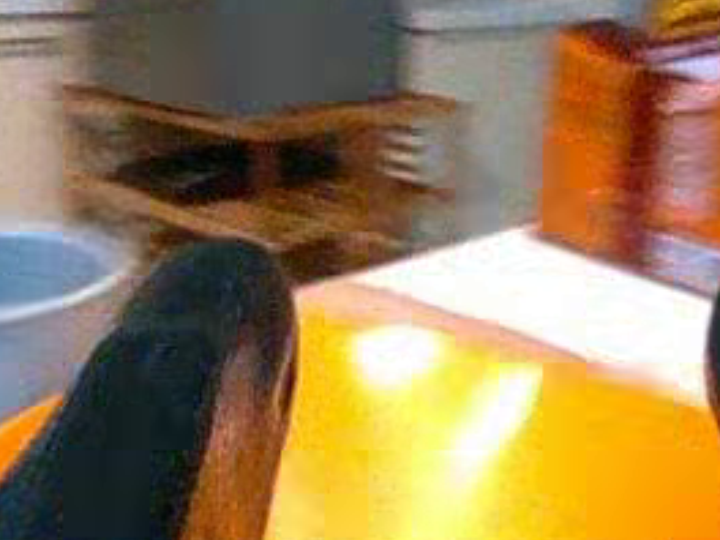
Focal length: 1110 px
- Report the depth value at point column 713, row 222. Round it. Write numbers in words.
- Fifty centimetres
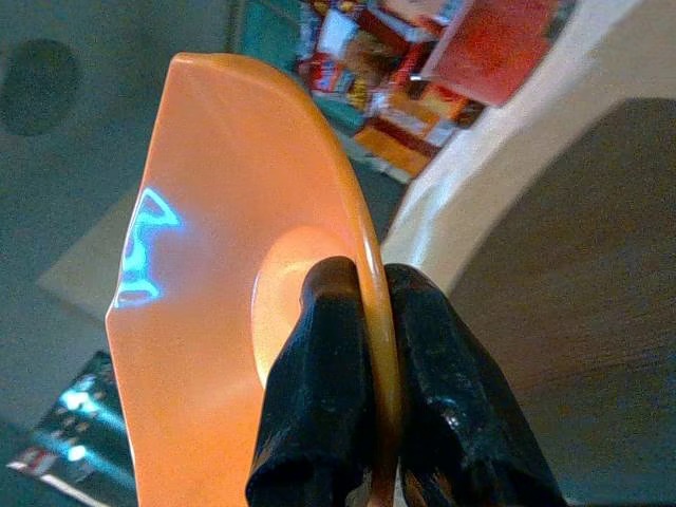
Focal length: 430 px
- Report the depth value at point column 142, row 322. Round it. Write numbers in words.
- Twenty centimetres
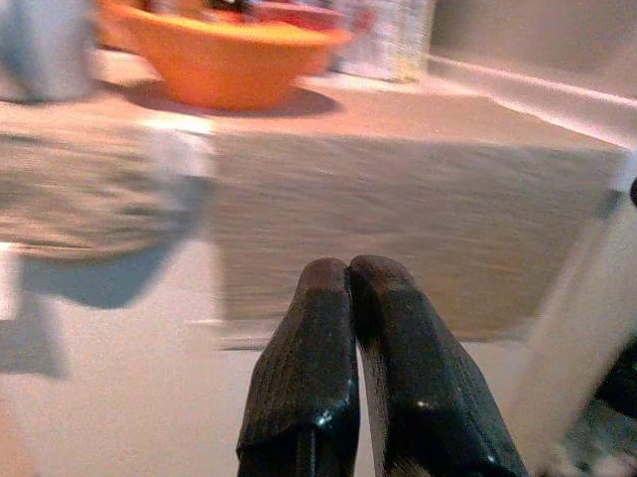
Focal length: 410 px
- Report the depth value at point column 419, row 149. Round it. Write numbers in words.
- Thirty centimetres
